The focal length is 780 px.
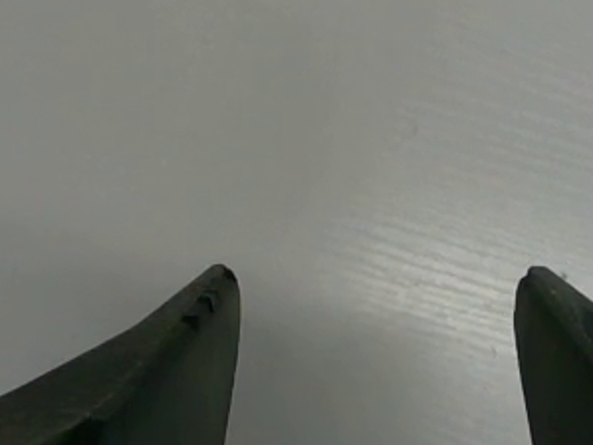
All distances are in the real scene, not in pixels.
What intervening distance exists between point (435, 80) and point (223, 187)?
9.1cm

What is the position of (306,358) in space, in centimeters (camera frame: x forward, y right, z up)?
(28.8, 0.4, -4.9)

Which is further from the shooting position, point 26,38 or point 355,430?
point 26,38

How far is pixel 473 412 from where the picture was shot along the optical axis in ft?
0.92

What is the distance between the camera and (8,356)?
0.978 ft

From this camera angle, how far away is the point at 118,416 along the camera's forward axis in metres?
0.09

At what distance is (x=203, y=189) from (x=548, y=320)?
0.20m

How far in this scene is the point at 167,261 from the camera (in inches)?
11.71

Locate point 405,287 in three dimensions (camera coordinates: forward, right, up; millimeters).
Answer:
(288, 41, -24)

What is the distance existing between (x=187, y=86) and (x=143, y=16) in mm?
34

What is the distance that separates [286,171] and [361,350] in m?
0.07

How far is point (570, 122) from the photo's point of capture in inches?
11.45

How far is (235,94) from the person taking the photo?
11.93 inches

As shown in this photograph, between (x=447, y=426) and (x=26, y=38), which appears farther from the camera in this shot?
(x=26, y=38)

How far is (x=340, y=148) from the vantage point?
0.30m

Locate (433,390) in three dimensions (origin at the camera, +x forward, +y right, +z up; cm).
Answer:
(28.3, 5.0, -6.0)

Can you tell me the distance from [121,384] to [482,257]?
213 mm

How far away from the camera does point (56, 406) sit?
0.09m

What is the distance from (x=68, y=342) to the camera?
297 millimetres

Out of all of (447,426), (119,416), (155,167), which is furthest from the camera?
(155,167)

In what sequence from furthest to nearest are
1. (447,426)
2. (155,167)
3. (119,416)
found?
(155,167), (447,426), (119,416)

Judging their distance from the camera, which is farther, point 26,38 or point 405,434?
point 26,38

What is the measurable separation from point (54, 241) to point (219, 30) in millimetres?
101
